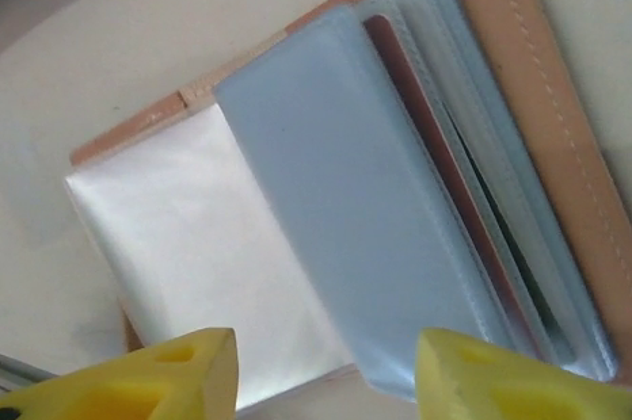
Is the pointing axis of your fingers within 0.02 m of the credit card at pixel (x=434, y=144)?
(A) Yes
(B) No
B
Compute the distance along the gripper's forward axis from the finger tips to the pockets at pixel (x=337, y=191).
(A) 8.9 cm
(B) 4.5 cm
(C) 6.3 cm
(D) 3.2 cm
D
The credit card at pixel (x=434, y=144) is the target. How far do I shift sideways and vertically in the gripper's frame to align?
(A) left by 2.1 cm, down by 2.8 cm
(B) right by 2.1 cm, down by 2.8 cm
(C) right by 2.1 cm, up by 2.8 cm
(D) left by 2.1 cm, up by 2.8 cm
C
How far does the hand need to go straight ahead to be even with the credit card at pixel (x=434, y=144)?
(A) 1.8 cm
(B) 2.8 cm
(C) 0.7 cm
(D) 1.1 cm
B
